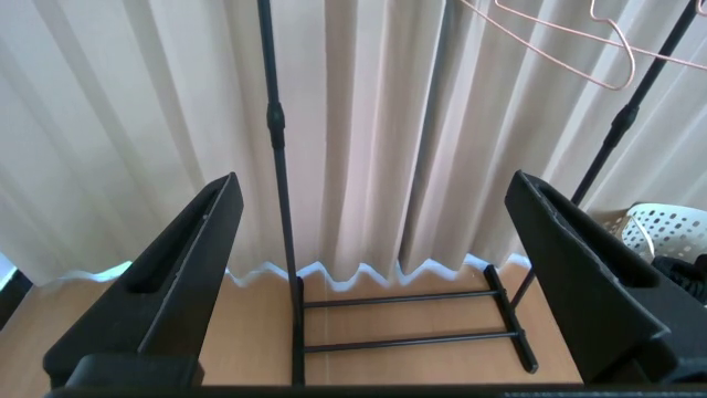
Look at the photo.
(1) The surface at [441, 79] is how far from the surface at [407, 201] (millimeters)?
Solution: Approx. 398 millimeters.
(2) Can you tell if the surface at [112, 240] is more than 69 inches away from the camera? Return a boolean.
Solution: False
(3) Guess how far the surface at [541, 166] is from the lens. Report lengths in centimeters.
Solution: Approx. 109.5 centimeters.
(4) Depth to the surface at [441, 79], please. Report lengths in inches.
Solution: Approx. 35.0 inches.
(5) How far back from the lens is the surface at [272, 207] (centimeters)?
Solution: Approx. 121.2 centimeters.
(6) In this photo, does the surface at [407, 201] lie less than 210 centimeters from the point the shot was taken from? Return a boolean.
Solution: True
